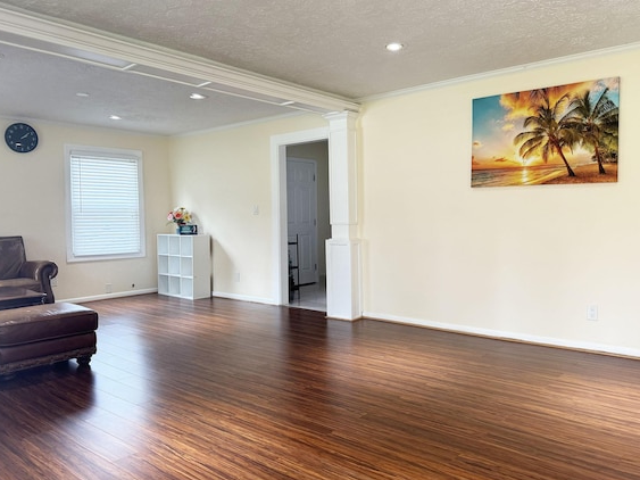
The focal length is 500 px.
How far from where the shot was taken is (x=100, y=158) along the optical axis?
7.10 metres

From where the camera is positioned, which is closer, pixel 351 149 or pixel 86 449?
pixel 86 449

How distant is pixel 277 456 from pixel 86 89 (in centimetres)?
403

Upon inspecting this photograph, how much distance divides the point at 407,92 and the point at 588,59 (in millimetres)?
1664

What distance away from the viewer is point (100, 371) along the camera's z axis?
3.88 m

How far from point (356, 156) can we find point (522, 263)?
211 centimetres

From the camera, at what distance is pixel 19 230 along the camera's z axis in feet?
20.8

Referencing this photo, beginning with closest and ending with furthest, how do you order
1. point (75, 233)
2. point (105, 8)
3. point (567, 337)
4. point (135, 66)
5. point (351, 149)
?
point (105, 8)
point (135, 66)
point (567, 337)
point (351, 149)
point (75, 233)

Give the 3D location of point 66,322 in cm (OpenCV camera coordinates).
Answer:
(-196, 64, 385)

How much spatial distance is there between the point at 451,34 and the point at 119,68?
2445mm

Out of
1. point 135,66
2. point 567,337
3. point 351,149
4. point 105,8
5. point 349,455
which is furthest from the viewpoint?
point 351,149

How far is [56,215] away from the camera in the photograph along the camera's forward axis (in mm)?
6672

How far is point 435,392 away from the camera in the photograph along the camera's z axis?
331 centimetres

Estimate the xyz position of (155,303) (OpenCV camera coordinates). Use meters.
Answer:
(-2.27, 0.87, 6.84)

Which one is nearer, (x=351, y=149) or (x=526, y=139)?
(x=526, y=139)

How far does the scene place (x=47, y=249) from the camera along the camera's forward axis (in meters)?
6.60

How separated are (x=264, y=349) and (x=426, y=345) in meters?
1.45

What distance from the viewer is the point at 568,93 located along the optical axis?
419 centimetres

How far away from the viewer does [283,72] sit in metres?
4.45

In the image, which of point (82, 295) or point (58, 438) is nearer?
point (58, 438)

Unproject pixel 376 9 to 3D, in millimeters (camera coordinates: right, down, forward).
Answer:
(350, -1421, 3080)

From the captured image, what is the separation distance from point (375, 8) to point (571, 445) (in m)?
2.68

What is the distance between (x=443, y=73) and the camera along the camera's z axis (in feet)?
14.9
